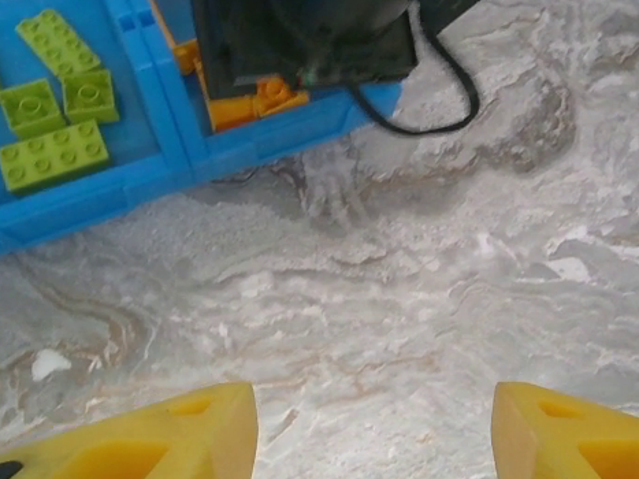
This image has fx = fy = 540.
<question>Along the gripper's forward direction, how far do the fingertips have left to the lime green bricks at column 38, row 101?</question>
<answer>approx. 28.7 centimetres</answer>
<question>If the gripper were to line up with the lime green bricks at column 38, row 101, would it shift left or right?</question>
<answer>left</answer>
